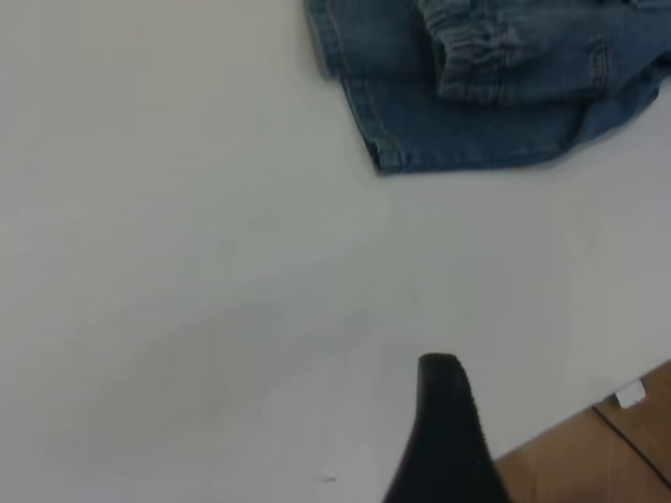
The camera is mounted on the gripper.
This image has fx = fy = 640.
1. Where along the depth axis is pixel <380, 386>, counting from the camera?
In this image, the depth of pixel <380, 386> is roughly 41.0 centimetres.
2. Where along the depth axis is pixel <350, 49>, counting from the camera?
In this image, the depth of pixel <350, 49> is roughly 50.6 centimetres.
3. Where along the depth axis is pixel <655, 352>, counting from the camera?
In this image, the depth of pixel <655, 352> is roughly 43.7 centimetres.
4. Where along the depth axis is pixel <360, 119>, counting from the camera?
In this image, the depth of pixel <360, 119> is roughly 49.5 centimetres.
5. Where along the depth axis is pixel <319, 412>, counting from the camera?
In this image, the depth of pixel <319, 412> is roughly 40.1 centimetres.
6. Where along the depth axis is pixel <167, 476>, counting from the camera?
In this image, the depth of pixel <167, 476> is roughly 37.9 centimetres.
7. Quick one: depth of pixel <494, 347>?
From the look of it, pixel <494, 347> is 42.8 centimetres from the camera.
8. Measure how far pixel <380, 386> and pixel <494, 347> are from each other.
As the crow flies, pixel <380, 386> to pixel <494, 347> is 8.2 centimetres.
